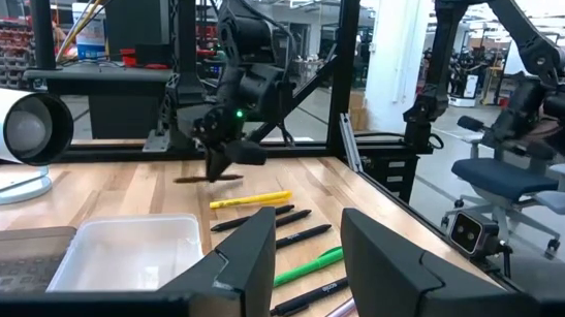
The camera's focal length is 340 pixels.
What is the distance between the yellow pen at (250, 198) and the brown pen at (193, 179), measured point to point, in cm? Tell me briefly.
Looks like 14 cm.
How far from the camera would you say the brown pen at (193, 179) is, in cm? Tell me briefly.
Approximately 64 cm.
Camera-to-yellow pen at (250, 198) range, in cm? Tell me briefly.
Depth: 56 cm.
Check whether the distance from the camera to the surface at (421, 191) exceeds 400 cm.
no
What's the camera's distance to the surface at (519, 234), in cm? Tell me briefly.
Looks like 228 cm.
need distance the surface at (81, 280) to the surface at (99, 24)
Report lengths in cm. Tell me briefly.
roughly 113 cm
How far does the surface at (251, 137) lie from the point of view of this shot, in cm? Tell me briefly.
About 78 cm.
